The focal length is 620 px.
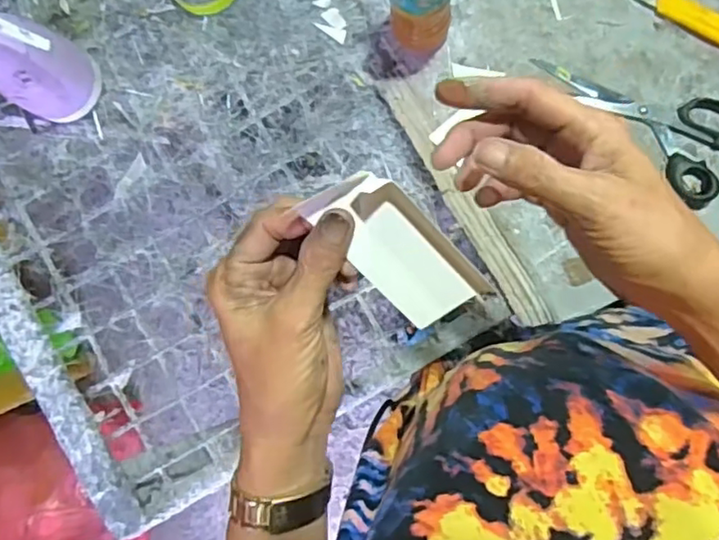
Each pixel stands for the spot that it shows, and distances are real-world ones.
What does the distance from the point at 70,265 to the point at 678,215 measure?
620 mm

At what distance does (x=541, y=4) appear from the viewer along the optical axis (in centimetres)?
62.6

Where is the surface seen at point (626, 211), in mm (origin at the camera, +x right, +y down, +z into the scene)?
(121, -27, 276)

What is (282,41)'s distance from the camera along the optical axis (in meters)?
0.671

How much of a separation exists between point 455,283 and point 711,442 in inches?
5.52

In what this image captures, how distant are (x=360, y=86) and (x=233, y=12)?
162 mm

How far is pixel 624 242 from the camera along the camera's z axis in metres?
0.281

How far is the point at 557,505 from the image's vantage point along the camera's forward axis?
281 mm

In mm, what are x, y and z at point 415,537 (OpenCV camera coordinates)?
(27, 127, 302)

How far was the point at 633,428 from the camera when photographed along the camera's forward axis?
308mm

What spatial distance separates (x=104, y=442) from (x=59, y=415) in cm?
5.6

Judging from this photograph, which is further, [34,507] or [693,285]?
[34,507]

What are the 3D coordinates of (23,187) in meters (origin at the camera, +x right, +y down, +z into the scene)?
(-0.365, -0.092, 0.700)

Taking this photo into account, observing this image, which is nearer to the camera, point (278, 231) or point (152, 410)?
point (278, 231)

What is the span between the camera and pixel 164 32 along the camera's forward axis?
684 mm

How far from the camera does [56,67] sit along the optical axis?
1.984 ft

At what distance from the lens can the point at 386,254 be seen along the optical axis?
32.0cm

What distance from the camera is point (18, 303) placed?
2.271ft

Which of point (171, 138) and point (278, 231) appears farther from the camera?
point (171, 138)

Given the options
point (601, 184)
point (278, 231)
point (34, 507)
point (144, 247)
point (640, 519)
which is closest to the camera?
point (640, 519)

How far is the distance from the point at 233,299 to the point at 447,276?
10.9cm

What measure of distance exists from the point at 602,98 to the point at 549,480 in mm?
447

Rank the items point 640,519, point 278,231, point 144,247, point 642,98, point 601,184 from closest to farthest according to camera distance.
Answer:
point 640,519 < point 601,184 < point 278,231 < point 642,98 < point 144,247
